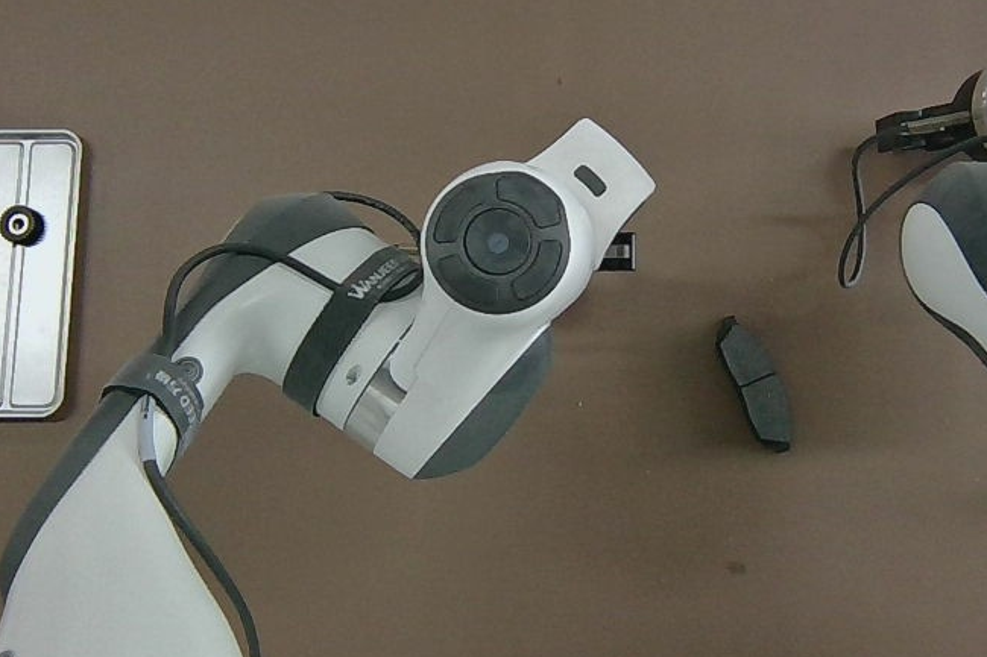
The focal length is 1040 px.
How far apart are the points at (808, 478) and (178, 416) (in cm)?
54.9
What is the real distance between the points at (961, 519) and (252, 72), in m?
0.706
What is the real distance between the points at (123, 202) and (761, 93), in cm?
55.3
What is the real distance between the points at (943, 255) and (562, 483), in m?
0.383
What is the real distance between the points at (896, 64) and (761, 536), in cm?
42.2
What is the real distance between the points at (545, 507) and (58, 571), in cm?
48.8
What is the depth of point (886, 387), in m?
0.870
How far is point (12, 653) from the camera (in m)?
0.391
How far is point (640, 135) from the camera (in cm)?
89.6
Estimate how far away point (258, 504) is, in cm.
85.4
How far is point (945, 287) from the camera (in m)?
0.603
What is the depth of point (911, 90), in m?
0.902
